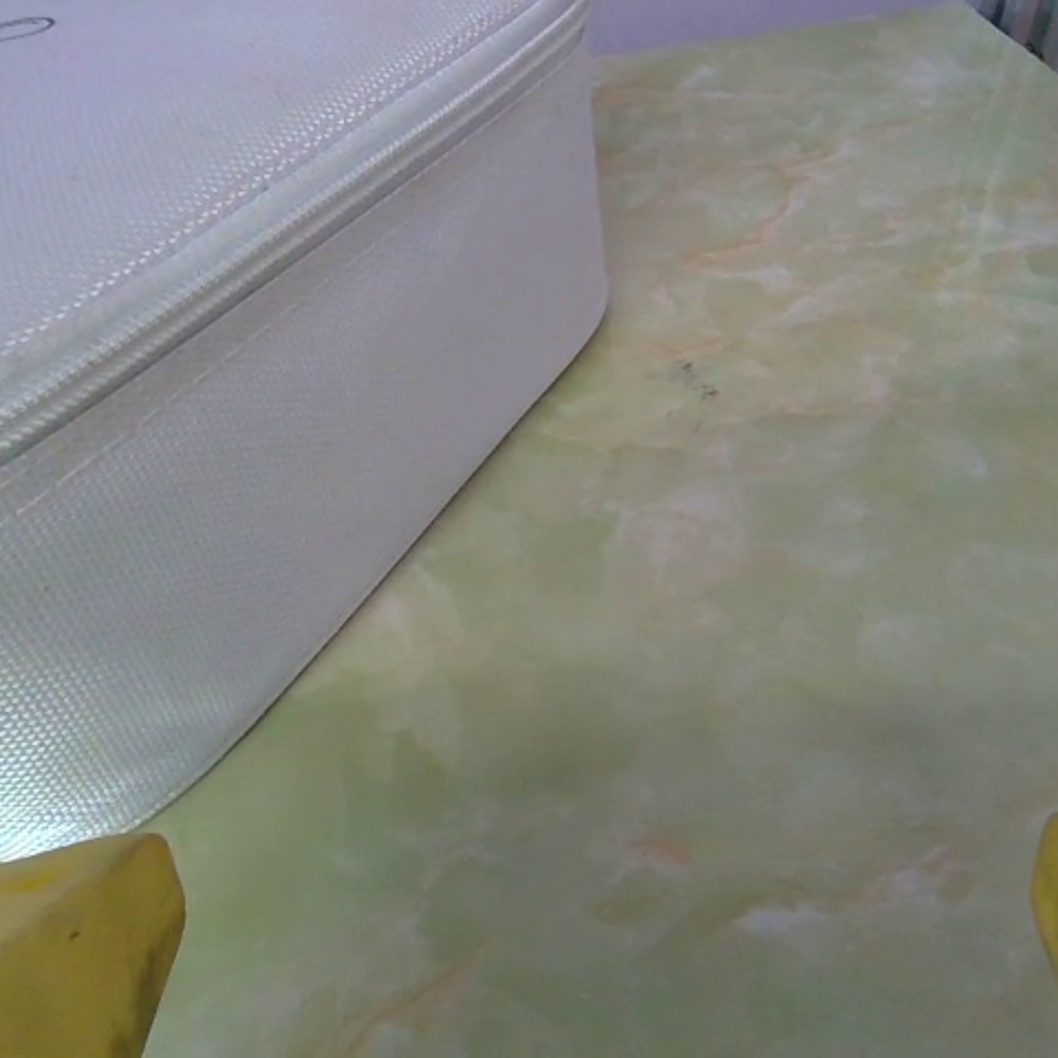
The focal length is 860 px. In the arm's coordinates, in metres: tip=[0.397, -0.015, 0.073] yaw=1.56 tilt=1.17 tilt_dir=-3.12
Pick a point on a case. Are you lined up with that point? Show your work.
Case: pixel (166, 378)
Spot straight below the gripper: (633, 1010)
Error right in the picture ≈ -0.064 m
Error up in the picture ≈ 0.070 m
Picture right, in the arm's axes = (cos(yaw), sin(yaw)) = (cos(1.56), sin(1.56)) = (0.011, 1.000)
Picture up, in the arm's axes = (-sin(yaw), cos(yaw)) = (-1.000, 0.011)
Move = error right × picture right + error up × picture up = -0.064 × (0.011, 1.000) + 0.070 × (-1.000, 0.011) = (-0.071, -0.063) m
Goal = tip + move = (0.397, -0.015) + (-0.071, -0.063) = (0.326, -0.078) m
Distance to move = √((-0.071)² + (-0.063)²) = 0.095 m
Lined up (within 0.02 m)? 0.095 ≥ 0.02, so no
